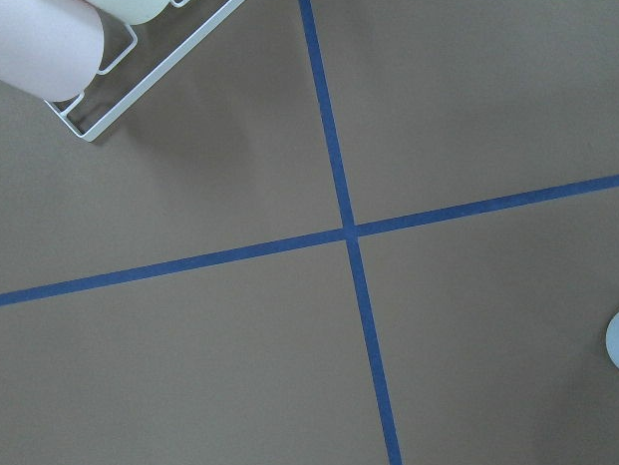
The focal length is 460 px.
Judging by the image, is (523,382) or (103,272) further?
(103,272)

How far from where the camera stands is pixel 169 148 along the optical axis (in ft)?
1.306

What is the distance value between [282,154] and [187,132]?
0.084m

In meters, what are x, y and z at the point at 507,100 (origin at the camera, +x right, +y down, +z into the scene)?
(0.165, -0.110, 0.384)

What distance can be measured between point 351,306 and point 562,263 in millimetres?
174

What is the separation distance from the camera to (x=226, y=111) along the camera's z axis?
39.7 centimetres

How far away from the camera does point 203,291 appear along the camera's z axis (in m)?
0.388

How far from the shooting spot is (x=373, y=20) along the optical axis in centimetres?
39.5

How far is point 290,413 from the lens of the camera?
0.378 meters

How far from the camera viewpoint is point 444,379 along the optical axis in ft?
1.223

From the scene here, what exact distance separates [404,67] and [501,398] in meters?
0.283

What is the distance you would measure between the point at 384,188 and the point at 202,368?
212 millimetres

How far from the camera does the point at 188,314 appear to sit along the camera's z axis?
38.8cm

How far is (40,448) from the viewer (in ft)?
1.273

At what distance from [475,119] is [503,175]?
5.2cm

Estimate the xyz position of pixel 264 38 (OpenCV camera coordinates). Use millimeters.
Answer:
(-39, -167, 400)

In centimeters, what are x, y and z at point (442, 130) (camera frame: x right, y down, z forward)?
(11.0, -8.5, 38.6)

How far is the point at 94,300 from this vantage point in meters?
0.393

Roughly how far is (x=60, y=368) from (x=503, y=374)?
367 millimetres
